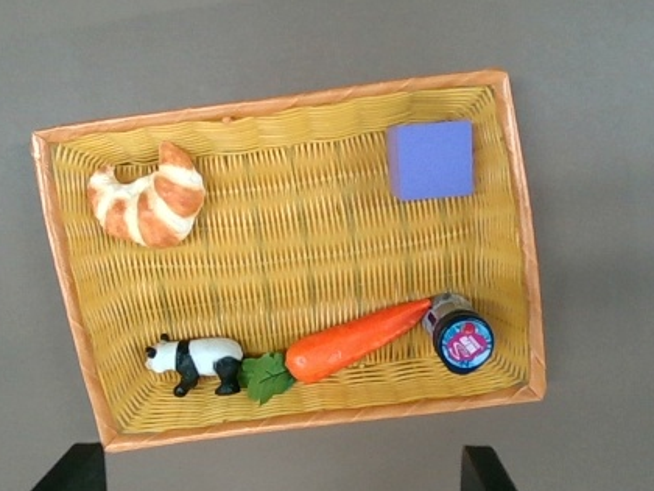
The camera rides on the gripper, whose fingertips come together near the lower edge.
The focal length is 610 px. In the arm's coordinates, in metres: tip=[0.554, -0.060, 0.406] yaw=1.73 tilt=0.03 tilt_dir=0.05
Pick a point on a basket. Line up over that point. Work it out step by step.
Basket: pixel (304, 245)
Where the gripper would land: (311, 270)
Error right in the picture ≈ -0.006 m
Error up in the picture ≈ 0.024 m
Picture right, in the arm's axes = (cos(yaw), sin(yaw)) = (cos(1.73), sin(1.73)) = (-0.159, 0.987)
Picture up, in the arm's axes = (-sin(yaw), cos(yaw)) = (-0.987, -0.159)
Move = error right × picture right + error up × picture up = -0.006 × (-0.159, 0.987) + 0.024 × (-0.987, -0.159) = (-0.023, -0.010) m
Goal = tip + move = (0.554, -0.060) + (-0.023, -0.010) = (0.531, -0.070) m
Length of the move = √((-0.023)² + (-0.010)²) = 0.025 m
Lined up already (within 0.02 m)? 0.025 ≥ 0.02, so no
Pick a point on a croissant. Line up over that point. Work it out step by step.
Croissant: pixel (151, 211)
Where the gripper would land: (311, 270)
Error right in the picture ≈ -0.133 m
Error up in the picture ≈ 0.061 m
Picture right, in the arm's axes = (cos(yaw), sin(yaw)) = (cos(1.73), sin(1.73)) = (-0.159, 0.987)
Picture up, in the arm's axes = (-sin(yaw), cos(yaw)) = (-0.987, -0.159)
Move = error right × picture right + error up × picture up = -0.133 × (-0.159, 0.987) + 0.061 × (-0.987, -0.159) = (-0.039, -0.141) m
Goal = tip + move = (0.554, -0.060) + (-0.039, -0.141) = (0.515, -0.201) m
Length of the move = √((-0.039)² + (-0.141)²) = 0.146 m
Lined up already (within 0.02 m)? 0.146 ≥ 0.02, so no
